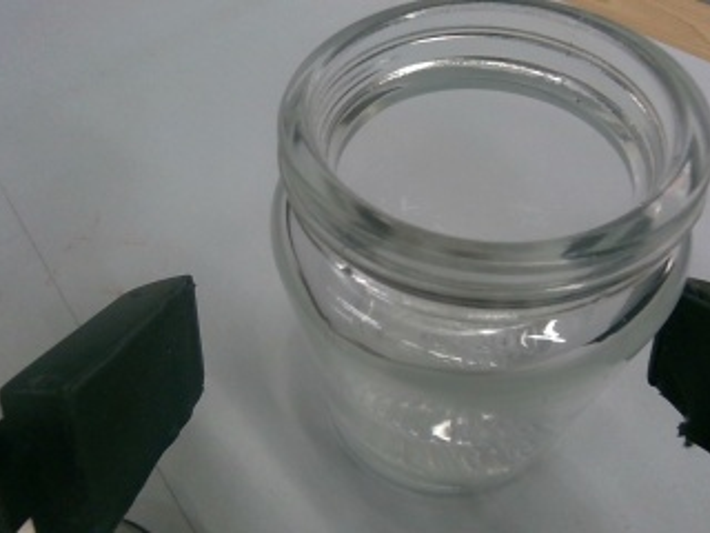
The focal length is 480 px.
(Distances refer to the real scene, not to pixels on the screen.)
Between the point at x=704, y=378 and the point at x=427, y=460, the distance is 69 mm.
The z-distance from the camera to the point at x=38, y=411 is 56 mm.
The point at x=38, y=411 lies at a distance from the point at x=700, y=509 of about 151 mm.
